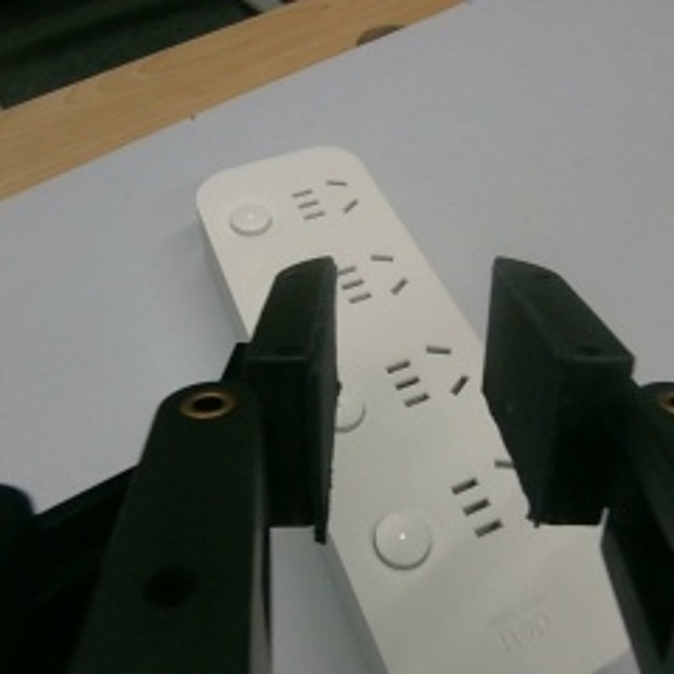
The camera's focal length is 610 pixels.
| the white power strip camera depth | 6 inches |
| distance the round button seen at (402,529) to the white power strip seen at (481,588) | 1 inch |
